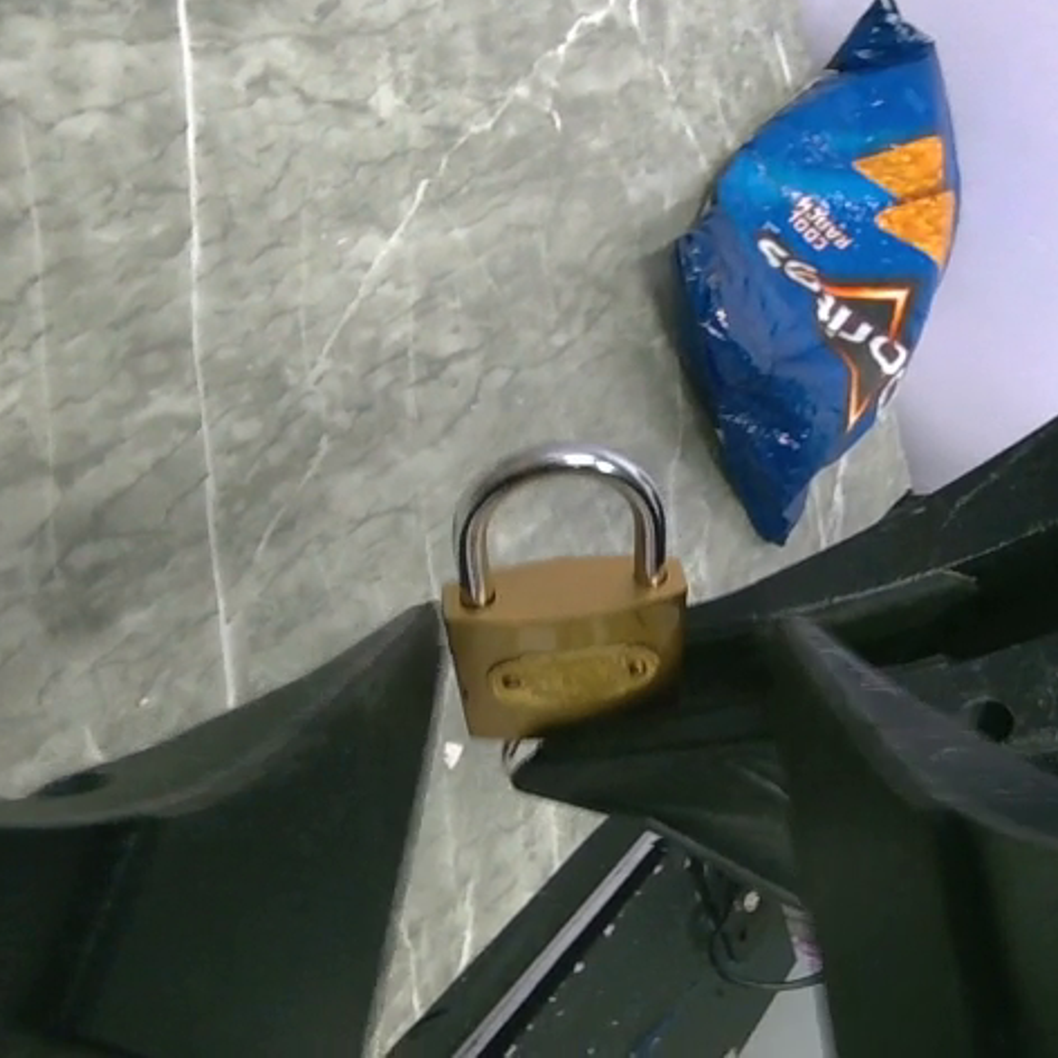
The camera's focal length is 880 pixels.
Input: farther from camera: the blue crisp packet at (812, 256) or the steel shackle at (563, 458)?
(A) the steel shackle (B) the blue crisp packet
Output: (B) the blue crisp packet
